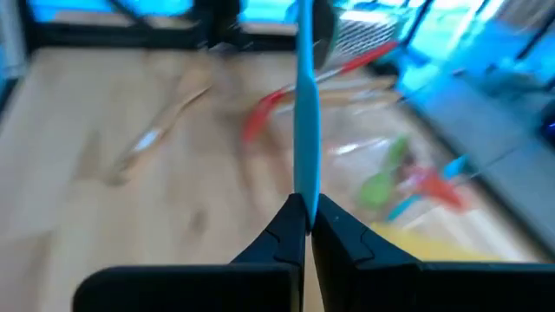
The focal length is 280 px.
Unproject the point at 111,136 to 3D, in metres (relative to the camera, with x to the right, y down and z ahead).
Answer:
(-0.261, -0.029, 0.424)

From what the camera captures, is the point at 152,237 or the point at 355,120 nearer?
the point at 152,237

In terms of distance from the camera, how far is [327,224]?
0.077 meters

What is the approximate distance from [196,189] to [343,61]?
1.585ft

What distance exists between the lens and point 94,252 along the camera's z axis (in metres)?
0.308

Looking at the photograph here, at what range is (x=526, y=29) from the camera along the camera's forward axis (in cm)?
366.8

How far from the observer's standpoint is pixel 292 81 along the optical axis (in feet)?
2.064

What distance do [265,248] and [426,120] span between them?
0.656 m

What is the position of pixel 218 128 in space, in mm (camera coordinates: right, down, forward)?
(-111, -47, 481)

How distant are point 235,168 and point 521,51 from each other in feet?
13.141

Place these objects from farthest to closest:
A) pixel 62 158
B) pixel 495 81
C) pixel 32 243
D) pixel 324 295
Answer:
pixel 495 81, pixel 62 158, pixel 32 243, pixel 324 295

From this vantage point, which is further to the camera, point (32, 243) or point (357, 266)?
point (32, 243)

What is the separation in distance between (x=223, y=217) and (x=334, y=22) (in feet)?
1.500

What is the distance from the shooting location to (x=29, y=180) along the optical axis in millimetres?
350

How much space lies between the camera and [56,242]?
1.009ft

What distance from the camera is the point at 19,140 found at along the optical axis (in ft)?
1.272

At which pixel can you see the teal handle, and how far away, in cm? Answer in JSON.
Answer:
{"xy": [305, 113], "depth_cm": 9.8}

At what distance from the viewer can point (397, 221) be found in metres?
0.421
